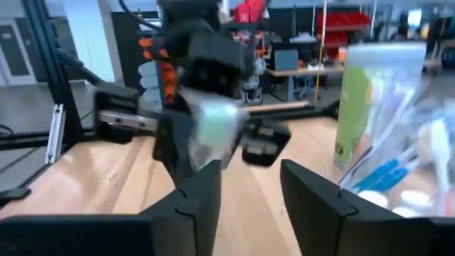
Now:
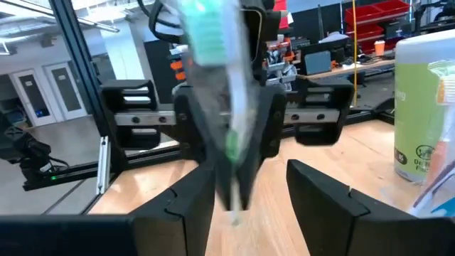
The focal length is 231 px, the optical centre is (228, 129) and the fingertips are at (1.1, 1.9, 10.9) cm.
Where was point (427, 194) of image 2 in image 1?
[348, 174]
